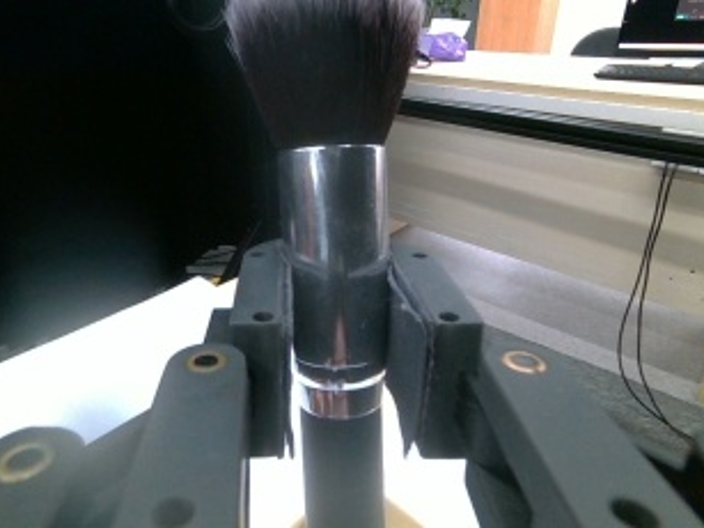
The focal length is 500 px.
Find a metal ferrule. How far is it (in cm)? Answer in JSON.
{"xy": [333, 177], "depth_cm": 7.8}
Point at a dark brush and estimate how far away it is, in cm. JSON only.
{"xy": [329, 90], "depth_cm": 7.6}
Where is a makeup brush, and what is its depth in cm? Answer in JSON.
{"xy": [340, 12], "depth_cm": 7.4}
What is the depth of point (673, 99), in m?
1.045
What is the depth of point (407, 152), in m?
1.569
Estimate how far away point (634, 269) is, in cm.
120.7
